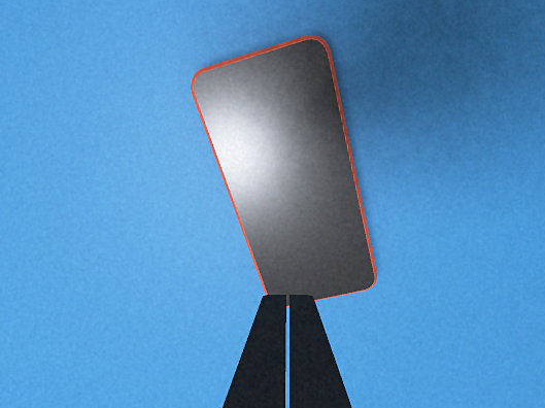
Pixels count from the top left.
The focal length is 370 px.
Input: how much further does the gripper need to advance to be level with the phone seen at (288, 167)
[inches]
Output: 4.3 inches
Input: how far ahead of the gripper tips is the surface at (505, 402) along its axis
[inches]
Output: 4.3 inches
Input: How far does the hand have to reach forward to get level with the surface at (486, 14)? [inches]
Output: 4.5 inches
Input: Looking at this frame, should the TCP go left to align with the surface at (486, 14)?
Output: nope
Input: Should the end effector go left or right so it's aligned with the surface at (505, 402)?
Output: right
